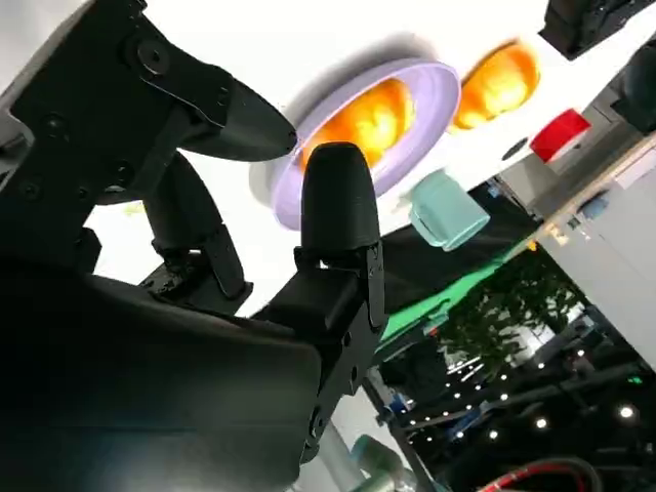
Seen from the camera, the point at (481, 393) lies at a depth of 4.34 m.
The 3D distance between the point at (617, 465) and the point at (269, 194) comes to 4.79 m.
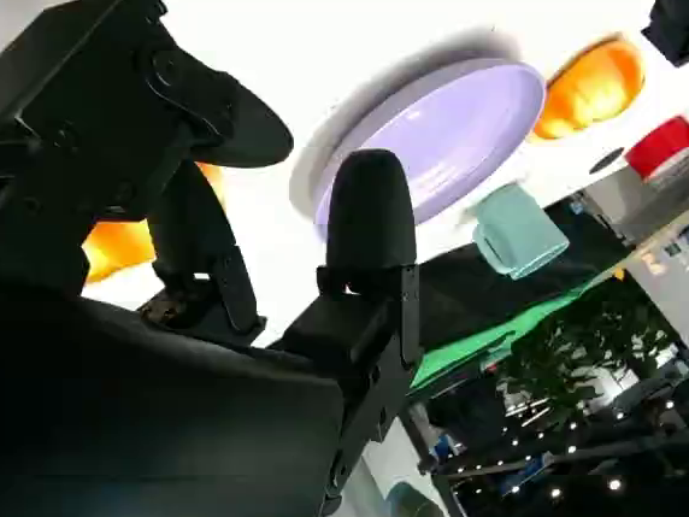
Seen from the camera, the point at (649, 324) lies at a depth of 3.33 m.
The 3D distance between the point at (335, 17) and the point at (469, 135) comes to 0.20 m.
